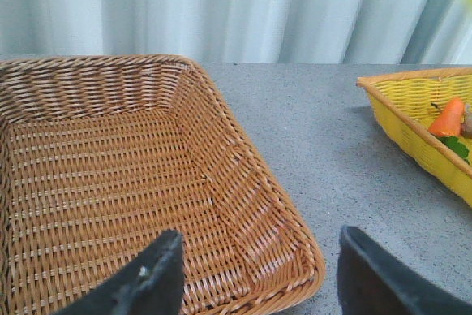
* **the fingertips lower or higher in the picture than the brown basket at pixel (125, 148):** lower
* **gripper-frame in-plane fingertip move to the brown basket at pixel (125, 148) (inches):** 5.2 to the left and 2.3 down
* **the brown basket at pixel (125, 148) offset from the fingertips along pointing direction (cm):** 28.8
